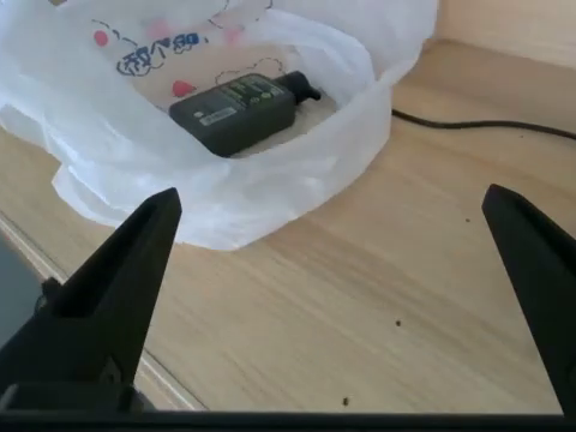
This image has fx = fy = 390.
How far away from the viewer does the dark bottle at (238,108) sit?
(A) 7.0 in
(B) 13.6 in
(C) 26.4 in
B
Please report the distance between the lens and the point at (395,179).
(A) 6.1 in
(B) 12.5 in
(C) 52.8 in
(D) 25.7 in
B
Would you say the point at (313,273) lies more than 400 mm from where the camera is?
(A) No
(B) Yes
A
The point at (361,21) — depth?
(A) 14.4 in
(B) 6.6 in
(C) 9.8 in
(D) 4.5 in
A
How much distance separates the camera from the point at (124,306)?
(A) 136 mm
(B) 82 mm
B
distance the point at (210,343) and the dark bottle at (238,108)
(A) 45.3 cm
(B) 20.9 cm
B
